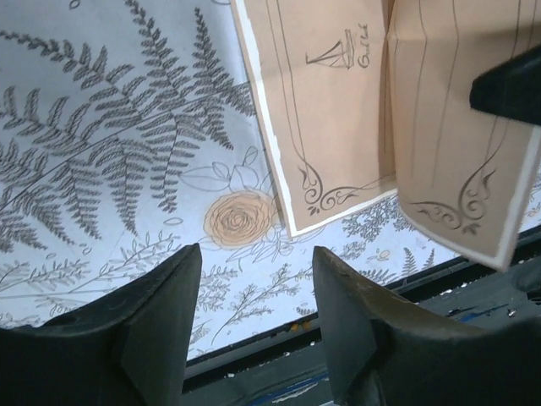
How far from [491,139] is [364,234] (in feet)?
0.357

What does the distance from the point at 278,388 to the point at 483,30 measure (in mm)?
316

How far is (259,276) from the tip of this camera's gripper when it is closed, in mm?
89

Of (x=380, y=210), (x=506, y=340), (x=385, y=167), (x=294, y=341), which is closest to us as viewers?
(x=506, y=340)

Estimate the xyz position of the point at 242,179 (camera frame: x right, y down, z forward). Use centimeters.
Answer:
(-1.5, -1.2, 18.5)

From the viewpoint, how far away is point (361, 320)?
0.075 meters

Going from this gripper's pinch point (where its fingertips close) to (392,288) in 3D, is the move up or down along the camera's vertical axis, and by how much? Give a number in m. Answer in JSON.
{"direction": "down", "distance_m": 0.048}

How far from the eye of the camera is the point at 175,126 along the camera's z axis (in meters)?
0.158

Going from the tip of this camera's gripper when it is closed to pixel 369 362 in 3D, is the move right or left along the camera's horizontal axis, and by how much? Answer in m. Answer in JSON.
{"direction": "right", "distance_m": 0.025}

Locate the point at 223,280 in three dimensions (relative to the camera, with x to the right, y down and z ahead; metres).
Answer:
(-0.029, 0.048, 0.226)

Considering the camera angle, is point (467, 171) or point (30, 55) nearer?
point (30, 55)

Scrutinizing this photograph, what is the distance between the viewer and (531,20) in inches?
4.82

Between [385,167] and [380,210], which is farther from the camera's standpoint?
[380,210]

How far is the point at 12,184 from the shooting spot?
15.1 centimetres

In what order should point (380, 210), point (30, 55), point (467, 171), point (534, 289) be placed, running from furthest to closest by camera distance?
point (534, 289) → point (380, 210) → point (467, 171) → point (30, 55)

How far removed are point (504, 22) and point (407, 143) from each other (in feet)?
0.211

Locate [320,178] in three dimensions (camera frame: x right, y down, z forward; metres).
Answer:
(0.027, -0.013, 0.200)

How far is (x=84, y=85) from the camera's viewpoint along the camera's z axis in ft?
0.451

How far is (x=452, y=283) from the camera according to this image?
315 millimetres

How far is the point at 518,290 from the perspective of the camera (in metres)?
0.357

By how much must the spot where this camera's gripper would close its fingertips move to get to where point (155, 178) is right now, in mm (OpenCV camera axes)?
(-48, -32, 21)

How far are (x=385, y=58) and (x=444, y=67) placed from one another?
0.098ft

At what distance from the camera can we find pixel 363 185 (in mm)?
212

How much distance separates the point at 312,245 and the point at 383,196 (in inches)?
2.08

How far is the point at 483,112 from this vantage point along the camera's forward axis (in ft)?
0.465

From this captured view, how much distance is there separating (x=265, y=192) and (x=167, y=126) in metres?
0.063

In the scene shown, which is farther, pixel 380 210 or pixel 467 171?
pixel 380 210
